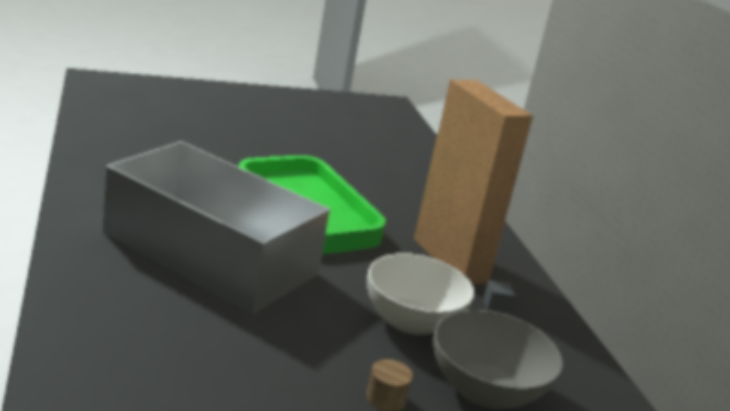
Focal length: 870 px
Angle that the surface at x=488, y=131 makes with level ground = 90°
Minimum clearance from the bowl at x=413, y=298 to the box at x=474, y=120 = 5 cm
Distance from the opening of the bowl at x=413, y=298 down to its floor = 4 cm
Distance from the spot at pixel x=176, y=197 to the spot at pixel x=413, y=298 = 31 cm
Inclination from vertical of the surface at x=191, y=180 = 0°
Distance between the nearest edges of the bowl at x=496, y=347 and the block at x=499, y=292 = 8 cm
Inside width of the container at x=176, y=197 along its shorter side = 11 cm
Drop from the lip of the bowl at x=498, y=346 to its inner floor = 4 cm
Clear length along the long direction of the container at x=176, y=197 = 21 cm
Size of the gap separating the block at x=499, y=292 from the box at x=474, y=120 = 3 cm
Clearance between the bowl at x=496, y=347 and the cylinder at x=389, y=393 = 3 cm
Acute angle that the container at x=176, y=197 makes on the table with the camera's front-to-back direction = 62°
